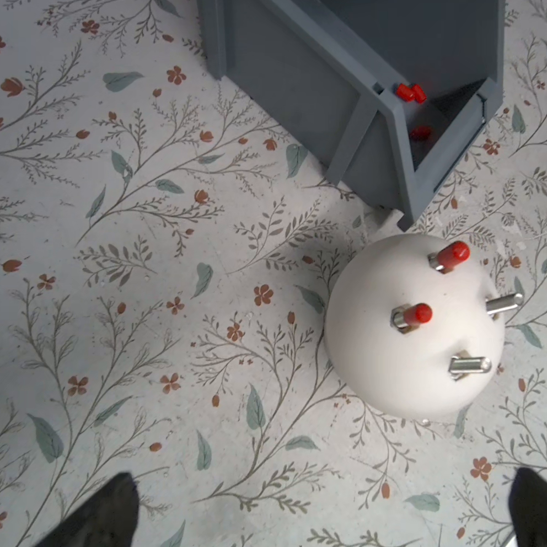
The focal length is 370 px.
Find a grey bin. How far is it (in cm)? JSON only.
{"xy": [330, 68], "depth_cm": 24.0}
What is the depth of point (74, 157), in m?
0.300
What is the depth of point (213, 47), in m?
0.306
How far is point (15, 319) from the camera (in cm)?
26.8
